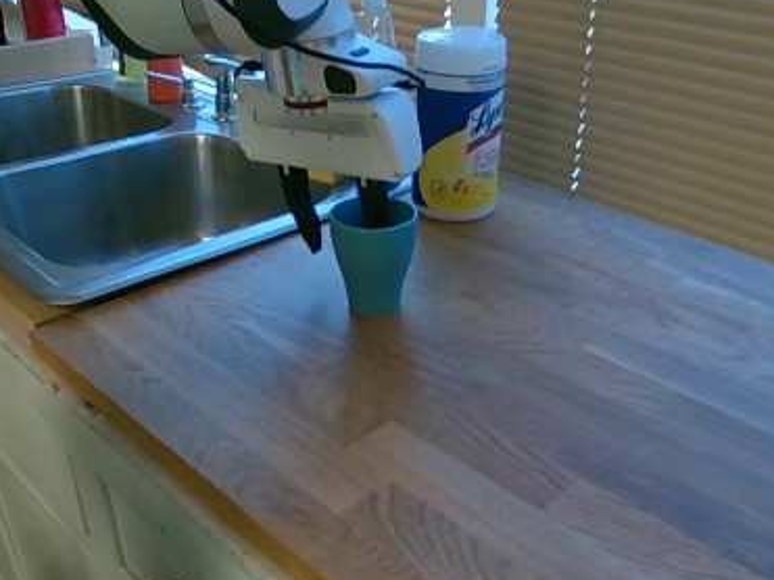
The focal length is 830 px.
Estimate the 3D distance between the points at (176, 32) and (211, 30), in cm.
3.4
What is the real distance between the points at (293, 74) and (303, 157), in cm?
9.3
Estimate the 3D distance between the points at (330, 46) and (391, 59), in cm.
5.1
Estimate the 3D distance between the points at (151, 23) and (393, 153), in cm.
21.5
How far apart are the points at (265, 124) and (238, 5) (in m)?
0.204
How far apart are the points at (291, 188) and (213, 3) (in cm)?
24.8
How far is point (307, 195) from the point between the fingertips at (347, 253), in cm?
7.0
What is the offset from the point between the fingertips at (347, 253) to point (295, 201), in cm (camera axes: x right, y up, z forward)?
-5.1, 5.1, -0.8
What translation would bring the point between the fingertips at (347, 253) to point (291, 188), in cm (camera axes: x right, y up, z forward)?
-5.5, 6.3, -1.4
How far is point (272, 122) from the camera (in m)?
0.781
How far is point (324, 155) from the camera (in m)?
0.758
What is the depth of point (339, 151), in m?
0.745
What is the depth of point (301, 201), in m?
0.819
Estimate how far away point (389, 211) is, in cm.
77.8
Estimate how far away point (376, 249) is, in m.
0.789
